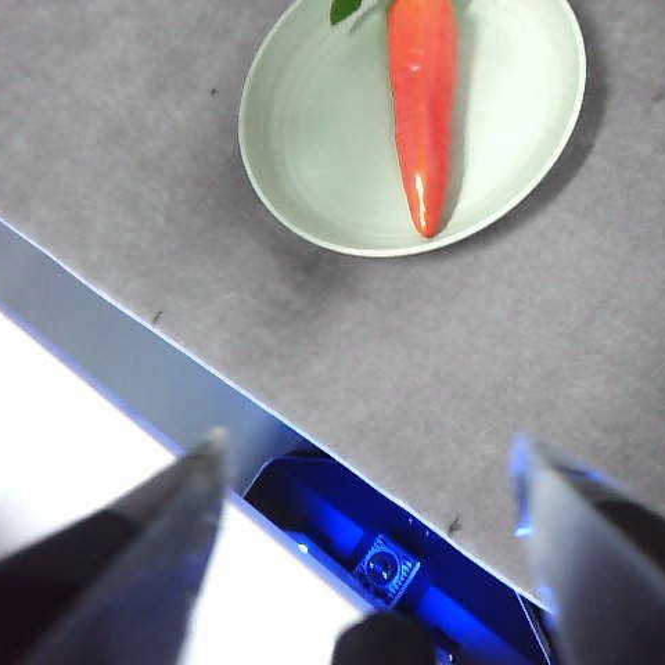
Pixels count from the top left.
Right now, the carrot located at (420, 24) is 29 cm from the gripper tips.
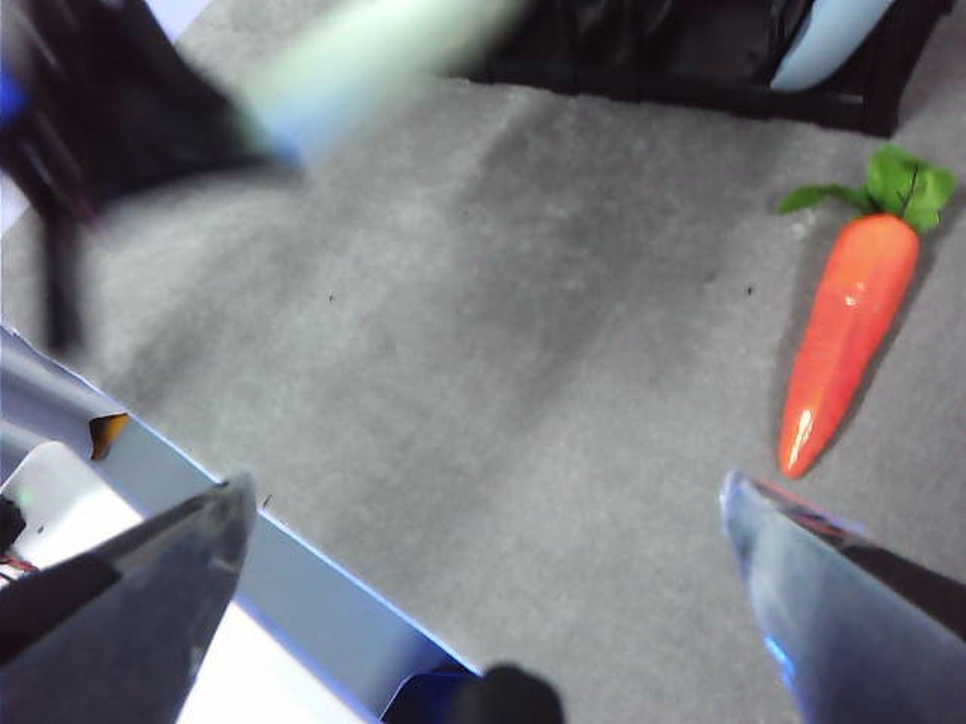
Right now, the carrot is 29 cm from the gripper tips.
